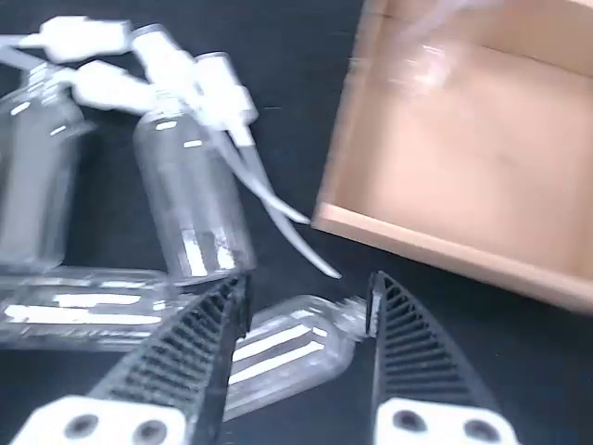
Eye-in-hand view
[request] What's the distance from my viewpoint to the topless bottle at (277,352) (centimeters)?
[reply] Close to 23.0 centimeters.
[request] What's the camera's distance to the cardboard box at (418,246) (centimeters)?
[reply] 18.5 centimeters or so.
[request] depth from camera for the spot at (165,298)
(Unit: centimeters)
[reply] Close to 22.8 centimeters.
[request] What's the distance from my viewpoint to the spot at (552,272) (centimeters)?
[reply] Close to 23.9 centimeters.
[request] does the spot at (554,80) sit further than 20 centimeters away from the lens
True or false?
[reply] True
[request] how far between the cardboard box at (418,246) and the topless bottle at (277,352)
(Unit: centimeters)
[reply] Straight line: 9.9 centimeters.
